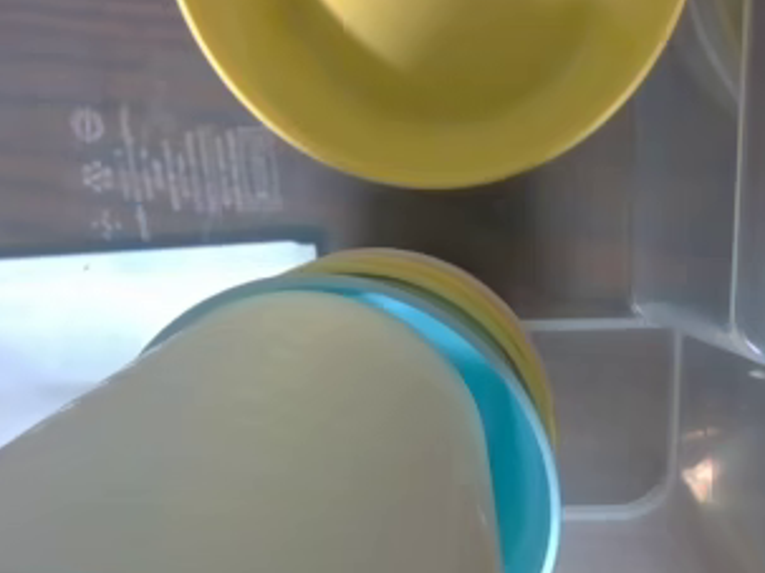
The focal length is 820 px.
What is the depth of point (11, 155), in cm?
25.3
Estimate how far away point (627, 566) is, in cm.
29.7
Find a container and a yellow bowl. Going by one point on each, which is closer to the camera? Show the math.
Container: at (720, 258), depth ≈ 26.6 cm
Yellow bowl: at (435, 71), depth ≈ 22.8 cm
Comparison: 22.8 < 26.6
Closer to the camera: yellow bowl
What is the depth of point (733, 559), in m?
0.297
